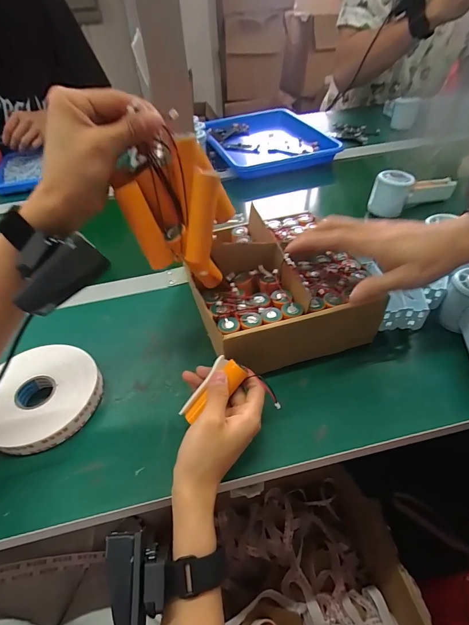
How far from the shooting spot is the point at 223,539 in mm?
674

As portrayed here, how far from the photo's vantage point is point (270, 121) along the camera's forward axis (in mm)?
986

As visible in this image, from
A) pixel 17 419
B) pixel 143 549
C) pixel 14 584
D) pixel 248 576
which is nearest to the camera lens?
pixel 143 549

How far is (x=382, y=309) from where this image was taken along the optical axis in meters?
0.37

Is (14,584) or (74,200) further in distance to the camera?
(14,584)

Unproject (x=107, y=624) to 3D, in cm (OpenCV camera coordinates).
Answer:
(-15.5, 38.3, 35.7)

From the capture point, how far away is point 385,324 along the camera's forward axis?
1.305 ft

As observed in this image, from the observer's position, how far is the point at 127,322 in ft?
1.48

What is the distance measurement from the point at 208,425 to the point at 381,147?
844 mm

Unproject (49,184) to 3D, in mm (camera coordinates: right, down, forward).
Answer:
(-140, -93, 271)

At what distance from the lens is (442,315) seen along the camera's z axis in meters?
0.41

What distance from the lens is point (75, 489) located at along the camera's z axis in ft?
0.95

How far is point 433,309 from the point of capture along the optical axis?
1.398ft

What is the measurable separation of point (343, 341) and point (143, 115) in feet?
0.94

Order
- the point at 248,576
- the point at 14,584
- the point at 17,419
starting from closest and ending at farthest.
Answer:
the point at 17,419, the point at 14,584, the point at 248,576

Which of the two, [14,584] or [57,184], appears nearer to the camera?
[57,184]

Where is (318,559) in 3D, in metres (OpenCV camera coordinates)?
(0.178, 0.525, 0.641)

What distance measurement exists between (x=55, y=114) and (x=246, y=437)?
282 mm

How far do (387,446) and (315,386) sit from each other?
0.09 m

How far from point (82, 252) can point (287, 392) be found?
23.8 centimetres

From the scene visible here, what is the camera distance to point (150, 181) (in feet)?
1.00

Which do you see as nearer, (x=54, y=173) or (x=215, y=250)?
(x=54, y=173)

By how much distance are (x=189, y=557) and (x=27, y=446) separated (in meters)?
0.19
